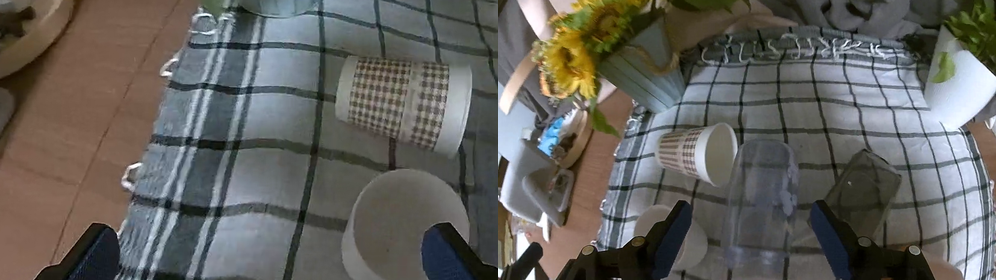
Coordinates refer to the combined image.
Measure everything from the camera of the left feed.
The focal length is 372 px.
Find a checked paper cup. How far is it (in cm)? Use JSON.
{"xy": [404, 101], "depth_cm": 24.0}
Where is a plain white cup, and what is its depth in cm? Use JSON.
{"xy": [402, 230], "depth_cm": 18.2}
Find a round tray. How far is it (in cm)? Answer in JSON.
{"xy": [38, 24], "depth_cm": 34.1}
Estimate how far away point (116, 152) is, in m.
0.29
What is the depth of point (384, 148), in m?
0.28
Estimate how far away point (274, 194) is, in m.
0.26
